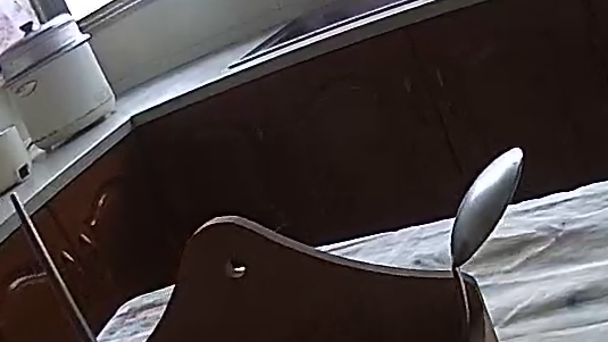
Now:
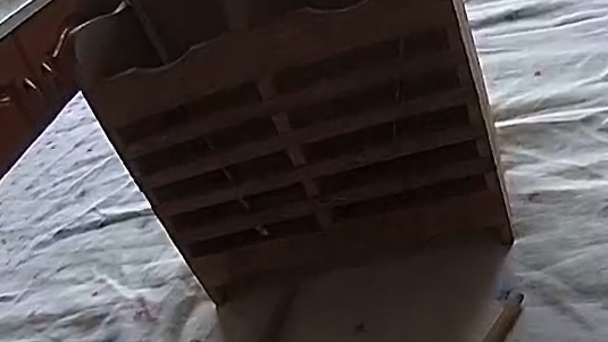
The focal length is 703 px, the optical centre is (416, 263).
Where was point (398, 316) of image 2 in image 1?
out of view
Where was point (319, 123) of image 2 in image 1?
out of view
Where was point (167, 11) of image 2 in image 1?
out of view
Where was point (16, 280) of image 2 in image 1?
out of view
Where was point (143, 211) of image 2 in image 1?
out of view
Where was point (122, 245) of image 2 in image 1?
out of view
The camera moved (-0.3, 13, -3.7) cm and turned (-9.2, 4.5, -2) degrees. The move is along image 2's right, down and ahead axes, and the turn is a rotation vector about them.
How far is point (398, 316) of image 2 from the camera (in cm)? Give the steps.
In image 1: out of view, so can't triangulate
Depth by eye ≈ 27.5 cm
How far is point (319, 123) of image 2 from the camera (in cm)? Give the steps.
In image 1: out of view, so can't triangulate
Depth by eye ≈ 25.9 cm
